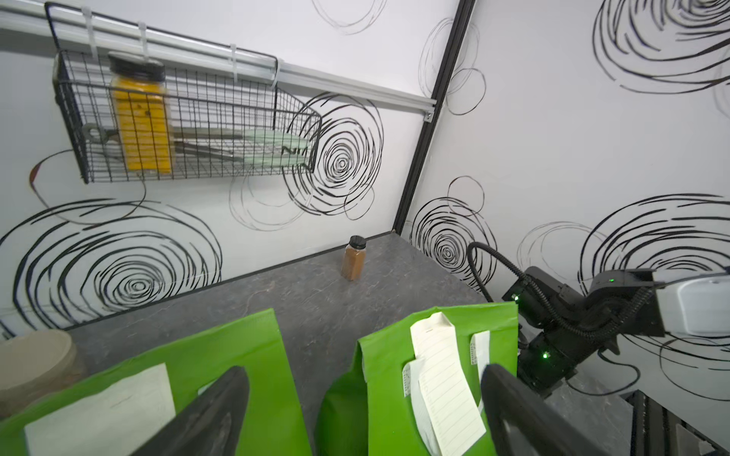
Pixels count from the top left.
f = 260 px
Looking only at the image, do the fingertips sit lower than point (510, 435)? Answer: no
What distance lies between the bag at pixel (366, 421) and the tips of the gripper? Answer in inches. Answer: 7.6
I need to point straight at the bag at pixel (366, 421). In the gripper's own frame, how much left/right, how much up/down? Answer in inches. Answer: right 0.1, down 6.9
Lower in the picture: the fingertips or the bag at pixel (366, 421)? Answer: the bag at pixel (366, 421)
